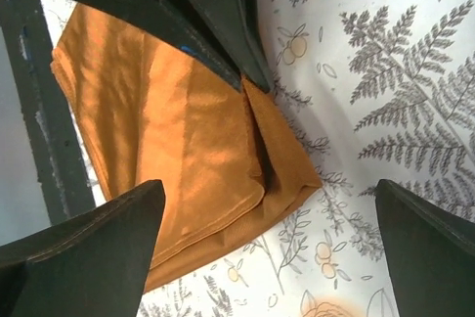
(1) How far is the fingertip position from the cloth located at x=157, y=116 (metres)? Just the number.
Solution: 0.135
